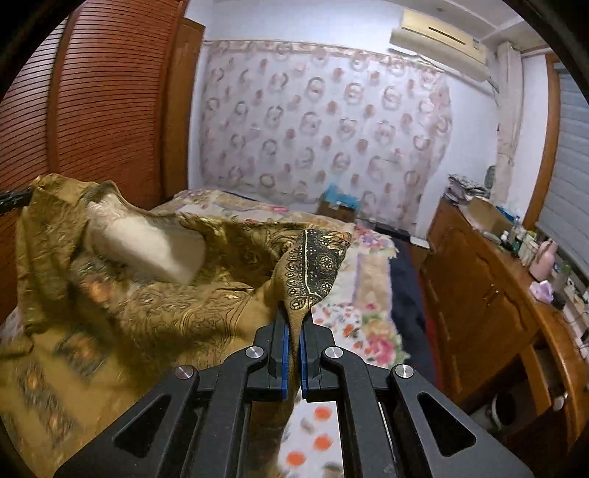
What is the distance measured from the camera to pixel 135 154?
89.6 centimetres

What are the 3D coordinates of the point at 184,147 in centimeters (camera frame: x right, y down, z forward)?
(-105.0, -100.9, 188.5)

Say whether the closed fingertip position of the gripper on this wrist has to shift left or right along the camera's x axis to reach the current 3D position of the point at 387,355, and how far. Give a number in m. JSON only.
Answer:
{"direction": "right", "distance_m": 0.261}

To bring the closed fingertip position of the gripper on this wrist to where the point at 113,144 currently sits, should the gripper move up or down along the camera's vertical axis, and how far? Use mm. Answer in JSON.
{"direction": "up", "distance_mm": 532}

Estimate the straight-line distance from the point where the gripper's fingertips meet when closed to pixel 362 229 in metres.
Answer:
1.226

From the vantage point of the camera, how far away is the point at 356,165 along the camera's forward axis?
1805 millimetres

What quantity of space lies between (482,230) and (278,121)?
1790mm

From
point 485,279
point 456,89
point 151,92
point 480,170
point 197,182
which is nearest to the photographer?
point 151,92

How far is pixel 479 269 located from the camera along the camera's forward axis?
1.030 meters

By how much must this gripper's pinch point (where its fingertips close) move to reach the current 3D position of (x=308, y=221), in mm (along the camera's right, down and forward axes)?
(83, -198, 1099)

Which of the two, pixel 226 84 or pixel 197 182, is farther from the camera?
pixel 197 182

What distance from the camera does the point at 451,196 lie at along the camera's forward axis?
1.559 m

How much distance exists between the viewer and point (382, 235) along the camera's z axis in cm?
126.0

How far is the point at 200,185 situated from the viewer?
7.219ft

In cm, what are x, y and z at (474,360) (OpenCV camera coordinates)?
(98.5, 58.9, 84.4)

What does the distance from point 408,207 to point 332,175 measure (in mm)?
739

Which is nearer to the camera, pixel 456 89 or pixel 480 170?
pixel 456 89

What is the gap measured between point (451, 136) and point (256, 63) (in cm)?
183.2

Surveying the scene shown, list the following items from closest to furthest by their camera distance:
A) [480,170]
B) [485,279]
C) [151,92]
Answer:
[151,92]
[485,279]
[480,170]

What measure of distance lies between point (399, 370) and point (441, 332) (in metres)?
1.652

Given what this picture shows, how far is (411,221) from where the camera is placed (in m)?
1.893

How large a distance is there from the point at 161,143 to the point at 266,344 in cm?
139.3

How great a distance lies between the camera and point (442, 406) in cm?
4.7

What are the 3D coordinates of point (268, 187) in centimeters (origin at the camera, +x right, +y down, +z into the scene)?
(-22.2, -59.5, 205.4)

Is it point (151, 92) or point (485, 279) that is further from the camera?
point (485, 279)

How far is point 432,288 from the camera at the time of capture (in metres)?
1.598

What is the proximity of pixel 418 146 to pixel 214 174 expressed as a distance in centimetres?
191.1
